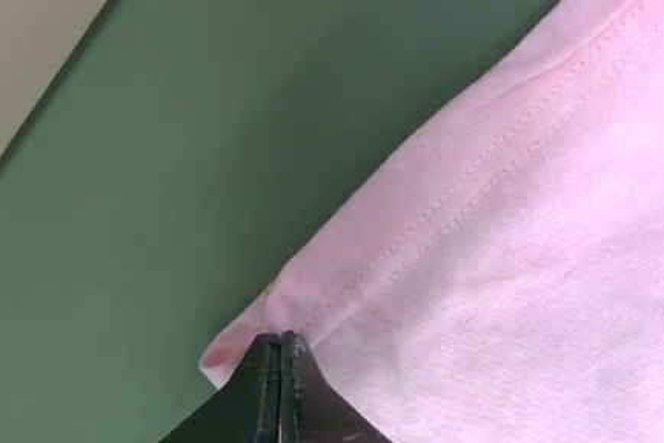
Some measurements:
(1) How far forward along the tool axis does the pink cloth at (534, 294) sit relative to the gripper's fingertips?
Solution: 9mm.
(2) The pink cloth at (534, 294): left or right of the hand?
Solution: Right.
